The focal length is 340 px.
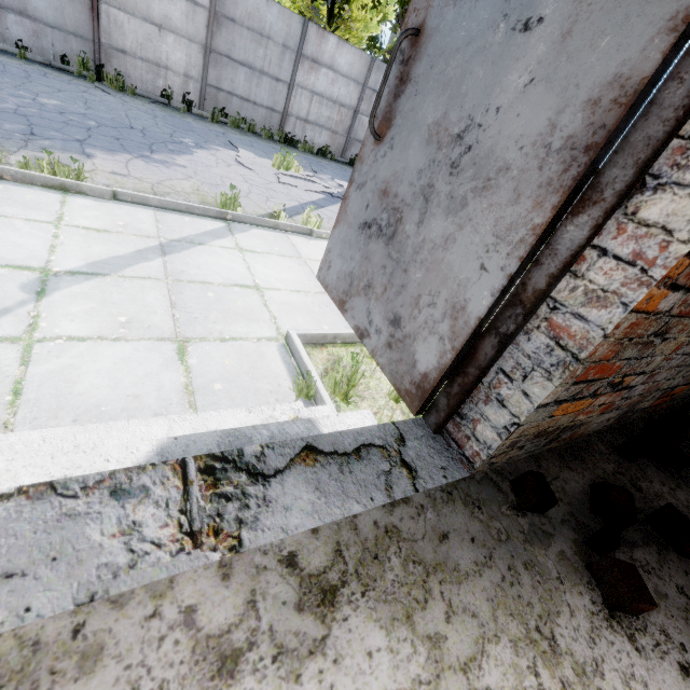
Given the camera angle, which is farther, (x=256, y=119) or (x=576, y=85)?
(x=256, y=119)

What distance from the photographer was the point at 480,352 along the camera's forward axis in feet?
4.19

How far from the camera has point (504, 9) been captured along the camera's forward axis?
1.14m

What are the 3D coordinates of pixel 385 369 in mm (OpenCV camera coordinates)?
(196, 118, 1673)

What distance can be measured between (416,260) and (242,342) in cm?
231

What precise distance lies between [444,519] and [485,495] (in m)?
0.25

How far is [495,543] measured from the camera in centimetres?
115

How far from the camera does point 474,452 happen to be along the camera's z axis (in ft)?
4.38

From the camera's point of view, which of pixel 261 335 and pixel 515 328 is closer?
pixel 515 328

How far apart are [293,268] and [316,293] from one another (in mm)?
649

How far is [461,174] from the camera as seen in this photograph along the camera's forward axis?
4.23ft

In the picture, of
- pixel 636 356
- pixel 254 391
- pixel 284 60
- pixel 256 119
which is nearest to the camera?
pixel 636 356

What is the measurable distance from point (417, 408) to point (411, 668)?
86 cm

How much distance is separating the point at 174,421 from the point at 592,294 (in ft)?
7.10

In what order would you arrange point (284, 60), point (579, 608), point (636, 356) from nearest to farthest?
point (579, 608) < point (636, 356) < point (284, 60)

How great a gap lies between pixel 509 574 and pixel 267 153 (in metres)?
11.8

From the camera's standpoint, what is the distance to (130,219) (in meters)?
4.48

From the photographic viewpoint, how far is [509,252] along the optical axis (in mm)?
1135

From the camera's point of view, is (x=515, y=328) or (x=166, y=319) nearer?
(x=515, y=328)

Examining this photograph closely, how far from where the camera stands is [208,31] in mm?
10680

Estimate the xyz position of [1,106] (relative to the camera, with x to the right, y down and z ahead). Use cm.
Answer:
(-595, -414, 598)

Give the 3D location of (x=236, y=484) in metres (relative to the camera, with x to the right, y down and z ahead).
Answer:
(-0.31, 0.40, 1.00)

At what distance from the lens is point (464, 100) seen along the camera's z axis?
1.28 metres
